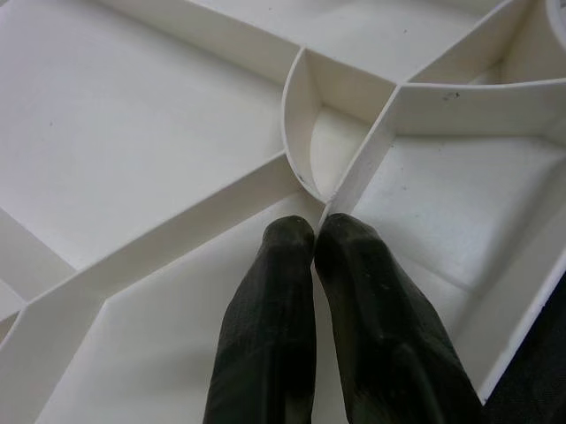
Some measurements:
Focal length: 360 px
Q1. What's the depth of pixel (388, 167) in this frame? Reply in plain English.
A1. Pixel (388, 167) appears at a camera distance of 11.8 cm.

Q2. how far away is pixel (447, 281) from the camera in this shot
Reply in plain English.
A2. Pixel (447, 281) has a depth from the camera of 10.3 cm.

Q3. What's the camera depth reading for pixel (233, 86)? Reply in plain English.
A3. Pixel (233, 86) sits 15.0 cm from the camera.

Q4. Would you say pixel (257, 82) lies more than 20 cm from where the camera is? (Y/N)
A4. N.

